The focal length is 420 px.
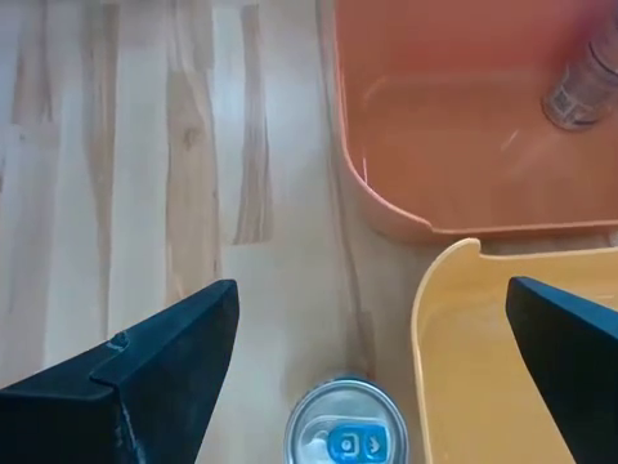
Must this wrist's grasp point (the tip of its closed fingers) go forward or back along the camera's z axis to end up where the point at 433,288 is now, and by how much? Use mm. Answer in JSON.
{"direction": "forward", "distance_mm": 136}

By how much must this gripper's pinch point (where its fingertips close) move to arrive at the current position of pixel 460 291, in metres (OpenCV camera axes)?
(0.092, 0.026, 0.190)

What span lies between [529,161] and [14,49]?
473 millimetres

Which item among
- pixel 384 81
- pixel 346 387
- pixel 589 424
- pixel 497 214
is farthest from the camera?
pixel 384 81

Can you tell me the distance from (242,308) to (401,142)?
0.614 ft

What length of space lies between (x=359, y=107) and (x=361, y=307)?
170 mm

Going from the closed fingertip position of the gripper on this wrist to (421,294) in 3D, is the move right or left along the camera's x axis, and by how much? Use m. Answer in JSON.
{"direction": "right", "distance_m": 0.035}

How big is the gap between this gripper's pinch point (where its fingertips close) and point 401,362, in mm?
215

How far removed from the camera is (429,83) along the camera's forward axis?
36.3cm

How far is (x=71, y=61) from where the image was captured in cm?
39.6

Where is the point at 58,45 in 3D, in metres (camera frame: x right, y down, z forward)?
(-0.230, -0.172, 0.402)

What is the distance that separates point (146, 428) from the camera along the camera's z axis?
0.218ft

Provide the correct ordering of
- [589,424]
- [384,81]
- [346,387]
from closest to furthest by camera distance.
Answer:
1. [589,424]
2. [346,387]
3. [384,81]

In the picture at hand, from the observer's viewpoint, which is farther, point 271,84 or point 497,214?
point 271,84

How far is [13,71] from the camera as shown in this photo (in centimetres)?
39.7

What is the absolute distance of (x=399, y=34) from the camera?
33.3 centimetres

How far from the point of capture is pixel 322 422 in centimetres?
17.6

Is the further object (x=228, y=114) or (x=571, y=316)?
(x=228, y=114)

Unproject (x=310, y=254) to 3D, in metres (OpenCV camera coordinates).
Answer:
(0.002, 0.018, 0.331)

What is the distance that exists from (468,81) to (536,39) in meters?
0.06

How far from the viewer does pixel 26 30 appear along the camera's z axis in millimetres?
409

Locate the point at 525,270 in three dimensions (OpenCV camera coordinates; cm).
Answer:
(14.4, 2.5, 26.5)

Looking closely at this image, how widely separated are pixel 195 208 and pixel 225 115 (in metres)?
0.09

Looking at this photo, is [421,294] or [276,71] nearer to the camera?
[421,294]

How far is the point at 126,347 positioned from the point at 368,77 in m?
0.34

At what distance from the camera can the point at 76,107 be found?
0.38 m

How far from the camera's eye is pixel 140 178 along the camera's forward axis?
359 mm
